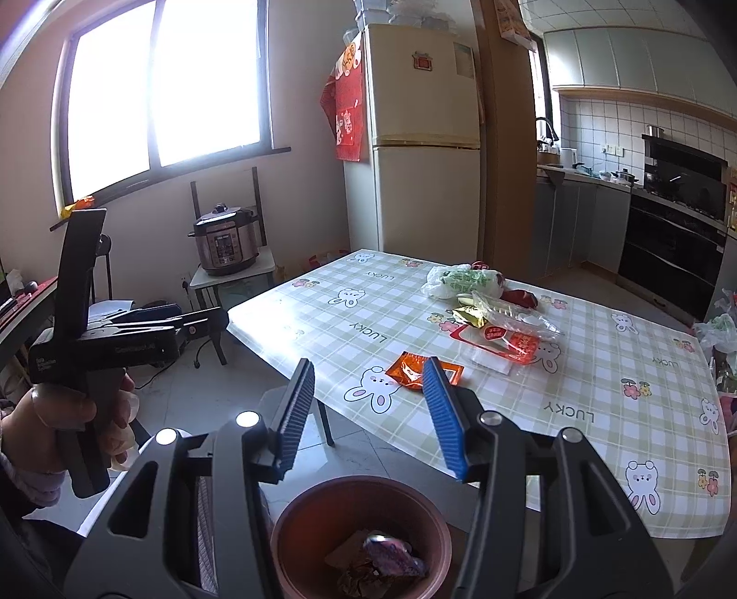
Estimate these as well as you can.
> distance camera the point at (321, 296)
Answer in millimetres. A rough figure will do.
733 millimetres
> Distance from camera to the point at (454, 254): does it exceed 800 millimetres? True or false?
true
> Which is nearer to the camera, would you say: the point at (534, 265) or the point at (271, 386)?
the point at (271, 386)
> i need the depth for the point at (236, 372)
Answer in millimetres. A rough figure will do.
1181 millimetres
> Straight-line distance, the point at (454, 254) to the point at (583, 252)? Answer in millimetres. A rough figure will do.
1512 millimetres
